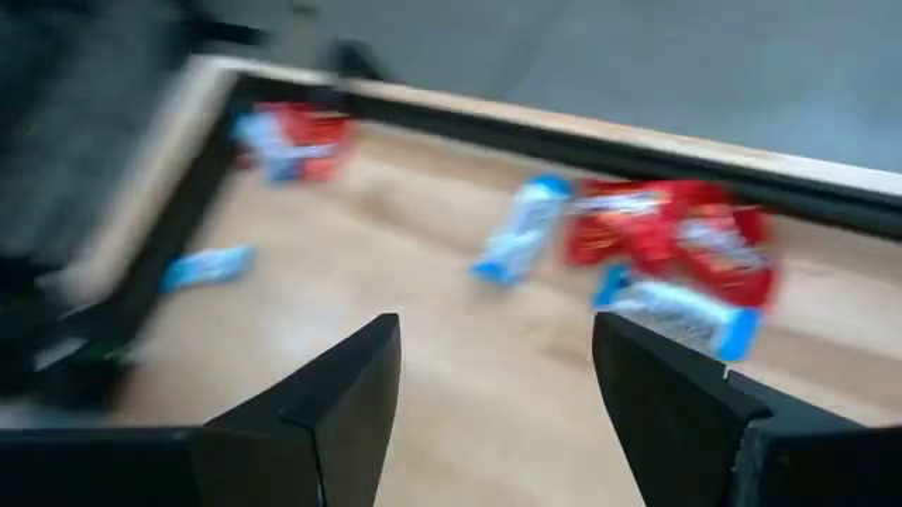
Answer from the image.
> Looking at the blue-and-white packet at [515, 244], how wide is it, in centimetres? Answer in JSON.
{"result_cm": 3.5}
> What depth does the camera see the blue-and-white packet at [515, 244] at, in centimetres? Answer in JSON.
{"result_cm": 34.6}
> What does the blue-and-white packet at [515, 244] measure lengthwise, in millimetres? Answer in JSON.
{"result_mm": 94}
